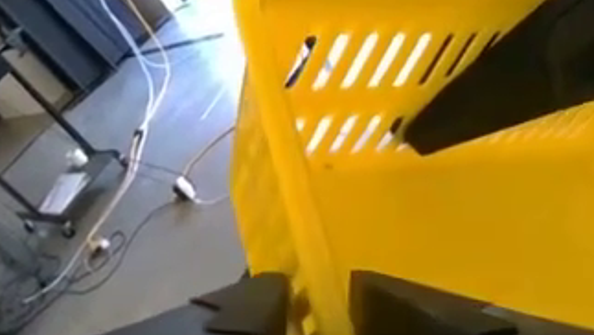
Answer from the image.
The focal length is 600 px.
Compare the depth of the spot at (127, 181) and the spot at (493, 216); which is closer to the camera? The spot at (493, 216) sits closer.
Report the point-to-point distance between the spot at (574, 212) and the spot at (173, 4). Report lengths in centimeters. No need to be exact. Approximately 570 centimetres.
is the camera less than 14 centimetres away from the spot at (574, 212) no
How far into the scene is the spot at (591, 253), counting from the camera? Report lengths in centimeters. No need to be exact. That's 19 centimetres.
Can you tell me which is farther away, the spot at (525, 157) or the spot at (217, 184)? I'd go with the spot at (217, 184).
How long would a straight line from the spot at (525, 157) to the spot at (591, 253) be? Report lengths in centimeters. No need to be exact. Best guess: 4 centimetres.
